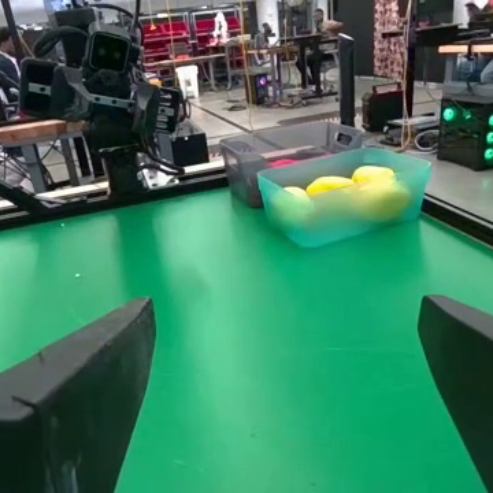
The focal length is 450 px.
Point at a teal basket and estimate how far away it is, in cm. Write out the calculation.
Position in the image: (341, 212)
Edge pixels: (268, 213), (429, 176)
Span in pixels = sqrt((429 - 268)^2 + (213 - 176)^2) = 165 px
Actual span: about 20.7 cm
Distance from the camera = focal length * actual span / span in pixels = 450 * 20.7 / 165 = 56.5 cm
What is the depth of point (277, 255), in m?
0.507
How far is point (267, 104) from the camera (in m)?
5.534
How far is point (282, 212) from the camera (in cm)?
55.7
